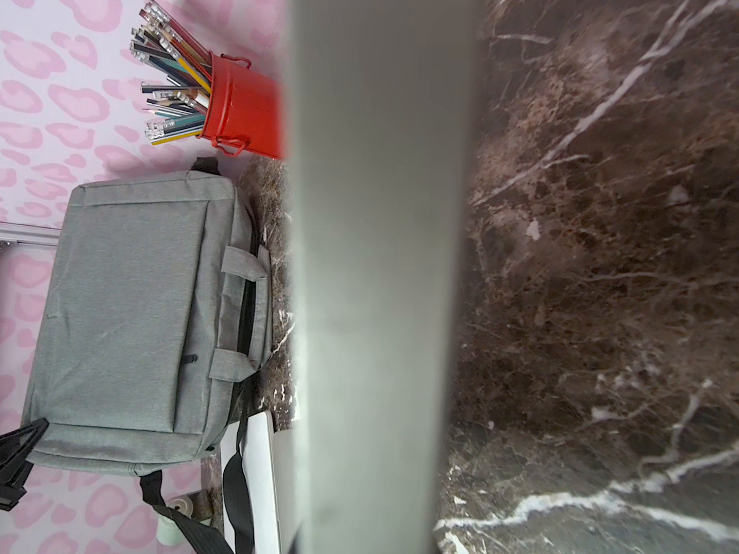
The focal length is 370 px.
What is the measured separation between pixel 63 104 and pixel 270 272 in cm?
38.3

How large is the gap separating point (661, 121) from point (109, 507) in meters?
0.998

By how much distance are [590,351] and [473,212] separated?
0.368 feet

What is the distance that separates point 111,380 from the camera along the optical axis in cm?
50.1

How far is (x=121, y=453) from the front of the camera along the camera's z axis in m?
0.482

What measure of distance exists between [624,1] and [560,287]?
0.144 meters

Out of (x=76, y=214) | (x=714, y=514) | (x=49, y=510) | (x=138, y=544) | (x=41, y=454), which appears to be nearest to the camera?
(x=714, y=514)

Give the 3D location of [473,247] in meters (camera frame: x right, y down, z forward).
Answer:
(0.074, -0.019, 0.262)

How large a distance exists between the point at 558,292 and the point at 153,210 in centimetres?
57.5

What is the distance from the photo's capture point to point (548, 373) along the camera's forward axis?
0.216 meters

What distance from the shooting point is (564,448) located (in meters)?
0.206

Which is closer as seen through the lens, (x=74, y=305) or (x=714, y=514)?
(x=714, y=514)

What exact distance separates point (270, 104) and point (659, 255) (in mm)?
431

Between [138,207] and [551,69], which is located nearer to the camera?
[551,69]

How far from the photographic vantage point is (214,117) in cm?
42.6

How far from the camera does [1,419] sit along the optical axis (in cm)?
66.5

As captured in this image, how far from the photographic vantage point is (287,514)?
7.8 cm

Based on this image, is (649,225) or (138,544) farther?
(138,544)

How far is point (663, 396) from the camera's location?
0.174 meters

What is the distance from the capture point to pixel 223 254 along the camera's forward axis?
0.528 metres

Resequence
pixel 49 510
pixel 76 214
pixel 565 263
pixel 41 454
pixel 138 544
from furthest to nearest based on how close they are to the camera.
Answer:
1. pixel 138 544
2. pixel 49 510
3. pixel 76 214
4. pixel 41 454
5. pixel 565 263

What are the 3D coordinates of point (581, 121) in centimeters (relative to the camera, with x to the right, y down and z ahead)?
(11.9, -8.2, 21.1)

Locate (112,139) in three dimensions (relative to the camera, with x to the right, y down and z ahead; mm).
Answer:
(-429, -214, 597)
